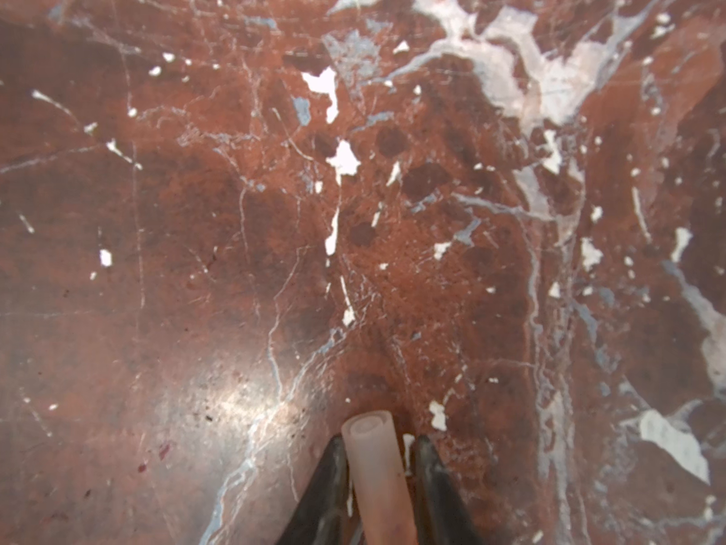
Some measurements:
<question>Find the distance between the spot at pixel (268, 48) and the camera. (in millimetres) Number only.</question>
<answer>101</answer>
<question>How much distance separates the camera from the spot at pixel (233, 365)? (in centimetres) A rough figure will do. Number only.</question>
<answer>10</answer>
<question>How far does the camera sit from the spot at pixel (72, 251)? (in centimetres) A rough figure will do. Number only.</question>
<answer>10</answer>
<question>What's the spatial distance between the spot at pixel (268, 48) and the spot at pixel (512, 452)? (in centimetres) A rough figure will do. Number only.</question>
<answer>14</answer>
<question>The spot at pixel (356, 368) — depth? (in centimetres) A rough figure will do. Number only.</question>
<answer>10</answer>
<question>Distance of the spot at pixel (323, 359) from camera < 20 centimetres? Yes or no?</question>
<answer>Yes</answer>
